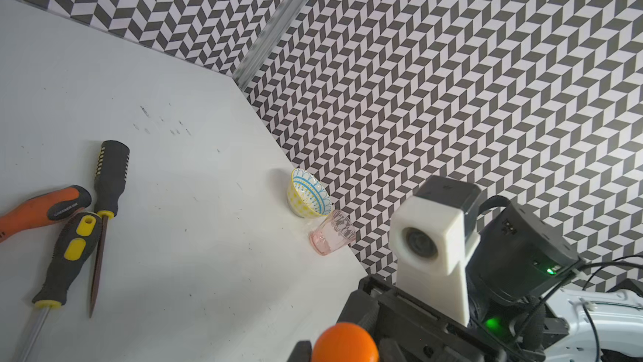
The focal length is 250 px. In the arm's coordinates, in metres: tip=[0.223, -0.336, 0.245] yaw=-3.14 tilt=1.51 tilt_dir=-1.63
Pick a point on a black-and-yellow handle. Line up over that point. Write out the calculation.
Black-and-yellow handle: at (78, 240)
Going straight down, the gripper lands: below the picture
Gap right in the picture ≈ -0.127 m
Gap up in the picture ≈ 0.120 m
Picture right, in the arm's axes = (cos(yaw), sin(yaw)) = (cos(-3.14), sin(-3.14)) = (-1.000, -0.002)
Picture up, in the arm's axes = (-sin(yaw), cos(yaw)) = (0.002, -1.000)
Move = gap right × picture right + gap up × picture up = -0.127 × (-1.000, -0.002) + 0.120 × (0.002, -1.000) = (0.127, -0.120) m
Goal = tip + move = (0.223, -0.336) + (0.127, -0.120) = (0.350, -0.456) m
Length of the move = √(0.127² + (-0.120)²) = 0.175 m
Lined up to begin with (within 0.02 m)? 0.175 ≥ 0.02, so no
